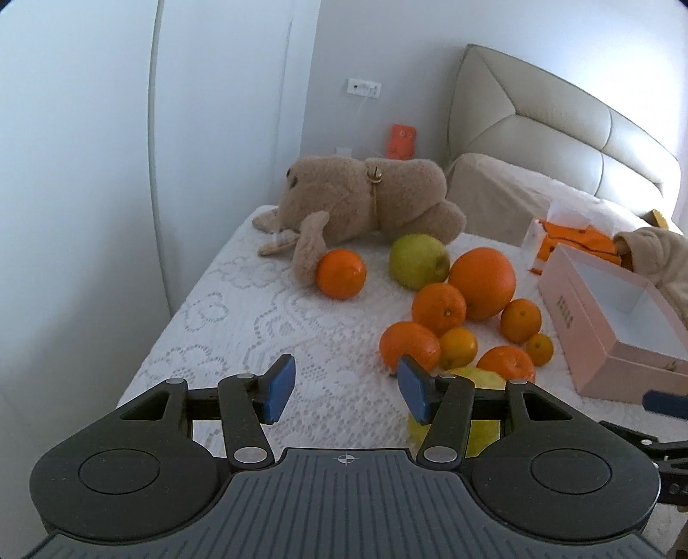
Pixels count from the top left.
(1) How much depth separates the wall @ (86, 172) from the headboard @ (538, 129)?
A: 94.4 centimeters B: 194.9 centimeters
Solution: A
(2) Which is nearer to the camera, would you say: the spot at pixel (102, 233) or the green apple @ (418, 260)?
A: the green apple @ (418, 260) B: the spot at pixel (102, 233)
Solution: A
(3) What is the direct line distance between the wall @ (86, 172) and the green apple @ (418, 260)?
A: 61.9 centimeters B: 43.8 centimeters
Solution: B
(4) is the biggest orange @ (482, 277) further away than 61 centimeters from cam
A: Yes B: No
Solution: B
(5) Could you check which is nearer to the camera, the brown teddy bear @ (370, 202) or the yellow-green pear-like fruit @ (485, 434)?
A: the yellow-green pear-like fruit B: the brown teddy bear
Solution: A
